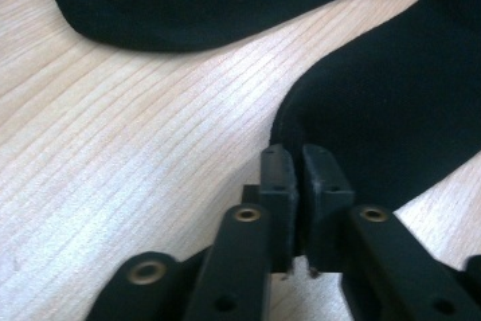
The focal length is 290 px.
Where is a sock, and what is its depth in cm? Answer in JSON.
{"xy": [413, 96], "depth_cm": 12.0}
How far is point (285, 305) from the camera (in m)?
0.098
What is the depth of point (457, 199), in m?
0.119
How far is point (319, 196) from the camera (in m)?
0.075
